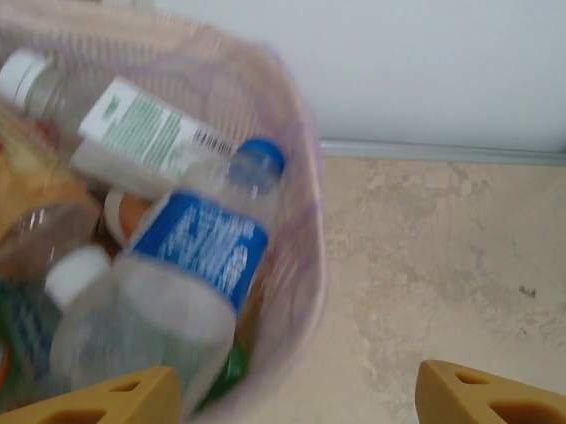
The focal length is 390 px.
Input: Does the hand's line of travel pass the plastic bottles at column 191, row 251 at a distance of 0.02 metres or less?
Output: nope
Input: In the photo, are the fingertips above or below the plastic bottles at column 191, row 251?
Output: The fingertips appear below the plastic bottles at column 191, row 251 in the photo.
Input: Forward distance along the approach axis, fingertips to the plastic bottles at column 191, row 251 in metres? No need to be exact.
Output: The plastic bottles at column 191, row 251 are 0.07 metres ahead.
